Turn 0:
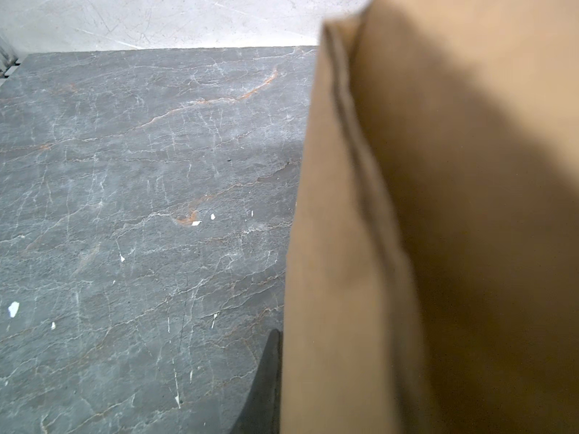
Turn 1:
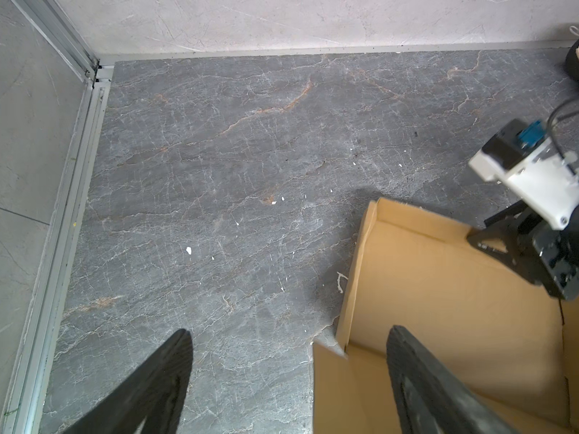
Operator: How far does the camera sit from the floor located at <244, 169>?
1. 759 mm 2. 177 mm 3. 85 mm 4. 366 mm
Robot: 4
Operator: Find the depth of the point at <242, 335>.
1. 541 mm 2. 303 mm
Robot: 2
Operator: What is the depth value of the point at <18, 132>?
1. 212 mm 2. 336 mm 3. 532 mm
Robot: 2
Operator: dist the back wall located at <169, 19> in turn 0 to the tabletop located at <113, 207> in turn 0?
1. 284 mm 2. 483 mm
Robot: 1
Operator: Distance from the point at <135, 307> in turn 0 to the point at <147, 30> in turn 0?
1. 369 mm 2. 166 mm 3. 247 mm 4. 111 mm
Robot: 1
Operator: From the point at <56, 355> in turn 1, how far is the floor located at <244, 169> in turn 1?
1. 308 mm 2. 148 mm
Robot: 1
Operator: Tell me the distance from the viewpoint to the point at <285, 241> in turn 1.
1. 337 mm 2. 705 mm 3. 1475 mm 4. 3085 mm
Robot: 1
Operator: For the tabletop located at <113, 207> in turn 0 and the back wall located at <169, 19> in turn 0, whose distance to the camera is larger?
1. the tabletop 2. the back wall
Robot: 2
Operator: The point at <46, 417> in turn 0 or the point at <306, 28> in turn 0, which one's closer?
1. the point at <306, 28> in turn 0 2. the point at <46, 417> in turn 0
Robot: 2
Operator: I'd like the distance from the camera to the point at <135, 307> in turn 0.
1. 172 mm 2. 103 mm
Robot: 1
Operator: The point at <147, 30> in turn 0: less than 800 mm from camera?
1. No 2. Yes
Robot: 2
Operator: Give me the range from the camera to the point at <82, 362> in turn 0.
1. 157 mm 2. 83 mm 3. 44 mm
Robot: 1
